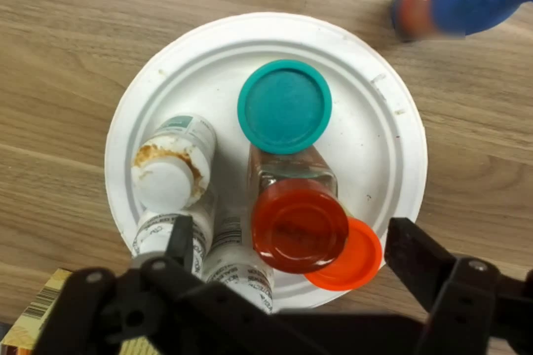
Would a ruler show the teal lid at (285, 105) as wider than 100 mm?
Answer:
nope
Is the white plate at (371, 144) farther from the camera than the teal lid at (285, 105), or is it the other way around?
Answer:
the white plate
